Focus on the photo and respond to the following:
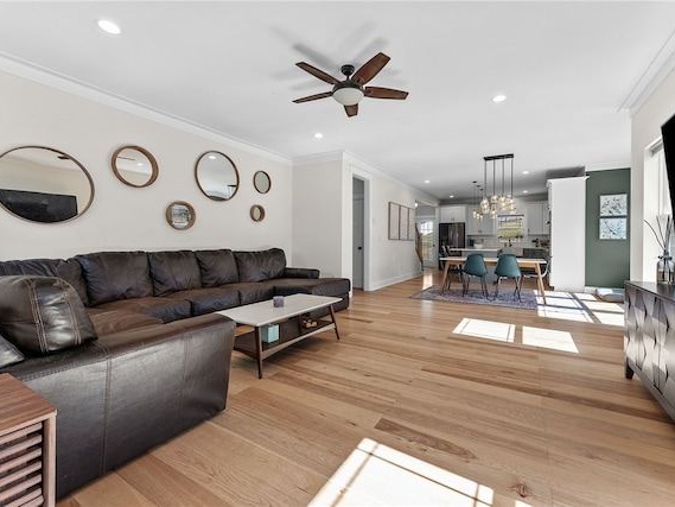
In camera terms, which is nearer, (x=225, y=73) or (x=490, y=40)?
(x=490, y=40)

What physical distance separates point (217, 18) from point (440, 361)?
3064 millimetres

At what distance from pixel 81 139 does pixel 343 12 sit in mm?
2809

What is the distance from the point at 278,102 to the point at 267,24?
1.24 m

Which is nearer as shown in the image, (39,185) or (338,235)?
(39,185)

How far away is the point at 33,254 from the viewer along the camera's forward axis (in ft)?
9.18

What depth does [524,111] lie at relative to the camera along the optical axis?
349cm

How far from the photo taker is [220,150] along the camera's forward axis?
4.43 m

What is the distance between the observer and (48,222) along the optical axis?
2868 millimetres

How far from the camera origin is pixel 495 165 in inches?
235

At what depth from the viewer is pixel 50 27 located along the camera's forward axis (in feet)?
7.40

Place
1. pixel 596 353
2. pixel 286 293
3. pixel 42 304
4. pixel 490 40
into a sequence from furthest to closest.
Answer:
pixel 286 293 > pixel 596 353 > pixel 490 40 > pixel 42 304

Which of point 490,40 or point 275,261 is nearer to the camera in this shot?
point 490,40

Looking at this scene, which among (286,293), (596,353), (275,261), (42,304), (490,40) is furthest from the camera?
(275,261)

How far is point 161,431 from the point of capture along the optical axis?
58.6 inches

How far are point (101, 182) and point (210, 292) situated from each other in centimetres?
158

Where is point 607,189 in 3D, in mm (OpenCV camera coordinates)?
(5037, -1192, 5552)

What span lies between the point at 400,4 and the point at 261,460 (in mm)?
2709

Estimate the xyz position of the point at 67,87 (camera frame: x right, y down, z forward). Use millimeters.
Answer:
(-2555, -1574, 2969)

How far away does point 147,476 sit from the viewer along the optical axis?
1332mm

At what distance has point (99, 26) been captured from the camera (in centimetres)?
224

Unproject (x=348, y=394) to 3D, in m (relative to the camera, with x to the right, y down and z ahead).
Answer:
(0.07, 0.93, 2.03)

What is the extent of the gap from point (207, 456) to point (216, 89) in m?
3.15
